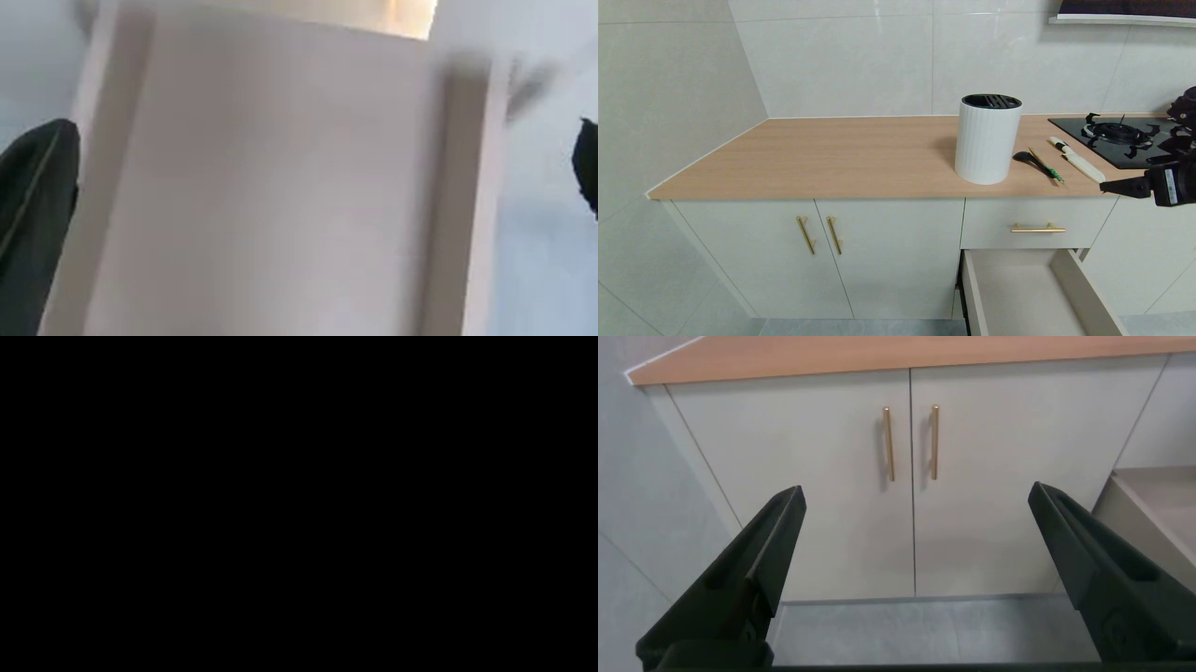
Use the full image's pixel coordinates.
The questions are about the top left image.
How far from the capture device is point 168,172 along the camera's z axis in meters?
0.673

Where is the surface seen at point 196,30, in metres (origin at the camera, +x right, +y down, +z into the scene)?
(-0.106, -0.141, 0.673)

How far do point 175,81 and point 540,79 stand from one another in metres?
0.353

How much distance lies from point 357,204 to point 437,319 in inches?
5.59

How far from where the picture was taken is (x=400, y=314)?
0.652 meters

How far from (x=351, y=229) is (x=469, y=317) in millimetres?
176

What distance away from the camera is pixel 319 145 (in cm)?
69.4

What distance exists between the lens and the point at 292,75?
26.63 inches

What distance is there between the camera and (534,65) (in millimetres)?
565

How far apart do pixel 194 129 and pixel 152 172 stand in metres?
0.062

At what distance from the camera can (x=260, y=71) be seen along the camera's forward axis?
2.213 feet

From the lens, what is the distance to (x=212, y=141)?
0.686m

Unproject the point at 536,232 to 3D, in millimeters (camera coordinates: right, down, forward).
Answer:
(383, 104, 1071)

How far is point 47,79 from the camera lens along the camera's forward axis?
77.8 centimetres

